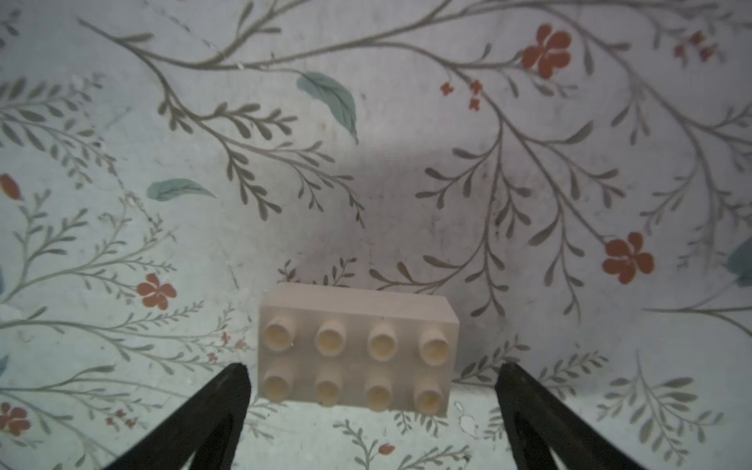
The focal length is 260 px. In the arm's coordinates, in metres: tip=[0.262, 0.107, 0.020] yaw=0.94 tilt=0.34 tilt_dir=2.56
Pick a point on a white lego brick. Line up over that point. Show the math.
White lego brick: pixel (357, 349)
Where the gripper would land: (374, 379)
Error right in the picture ~ -0.005 m
Error up in the picture ~ 0.016 m
Picture right, in the arm's axes = (cos(yaw), sin(yaw)) = (cos(0.94), sin(0.94)) = (0.590, 0.808)
Picture up, in the arm's axes = (-sin(yaw), cos(yaw)) = (-0.808, 0.590)
Move = error right * picture right + error up * picture up = -0.005 * (0.590, 0.808) + 0.016 * (-0.808, 0.590) = (-0.016, 0.005) m
Goal = tip + move = (0.262, 0.107) + (-0.016, 0.005) = (0.246, 0.112) m
Distance to move = sqrt((-0.016)**2 + 0.005**2) = 0.017 m
Lined up already (within 0.02 m)? 0.017 < 0.02, so yes
